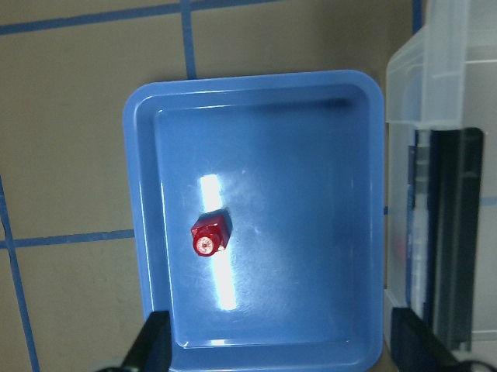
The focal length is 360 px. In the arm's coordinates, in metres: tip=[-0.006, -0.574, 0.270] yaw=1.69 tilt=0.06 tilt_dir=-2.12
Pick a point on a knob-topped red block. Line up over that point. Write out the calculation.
Knob-topped red block: at (210, 230)
Where the gripper would land: (272, 218)
Gap right in the image: about -0.062 m
Gap up in the image: about 0.000 m
Image right, in the arm's axes = (cos(yaw), sin(yaw)) = (cos(1.69), sin(1.69)) = (-0.119, 0.993)
Image up, in the arm's axes = (-sin(yaw), cos(yaw)) = (-0.993, -0.119)
Move = gap right * image right + gap up * image up = -0.062 * (-0.119, 0.993) + 0.000 * (-0.993, -0.119) = (0.007, -0.062) m
Target = tip + move = (-0.006, -0.574) + (0.007, -0.062) = (0.001, -0.636) m
Length of the move = sqrt(0.007^2 + (-0.062)^2) = 0.062 m
Lined up before the move (within 0.02 m)? 0.062 >= 0.02, so no
